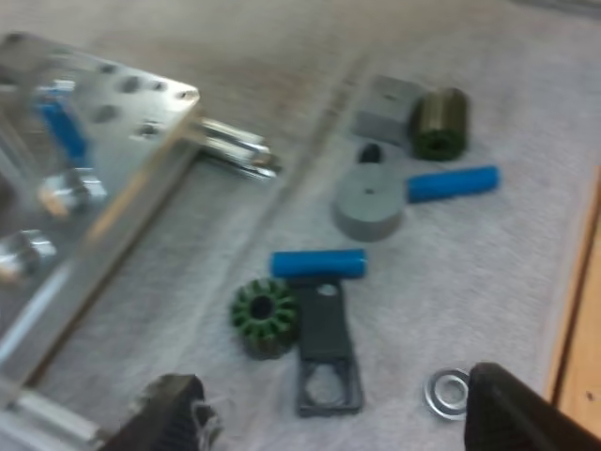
The point at (580, 75) is how far from the camera?

46.9 cm.

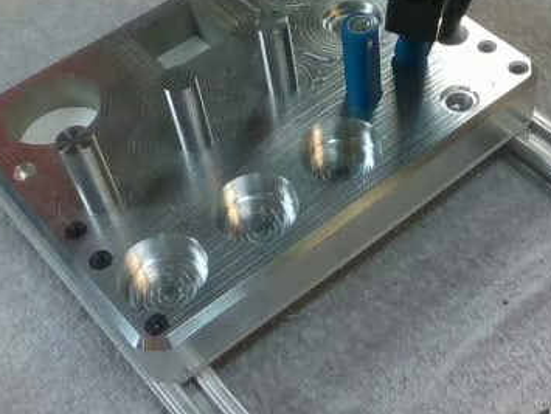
The point at (159, 163) is how far from the camera?

46.2 cm.

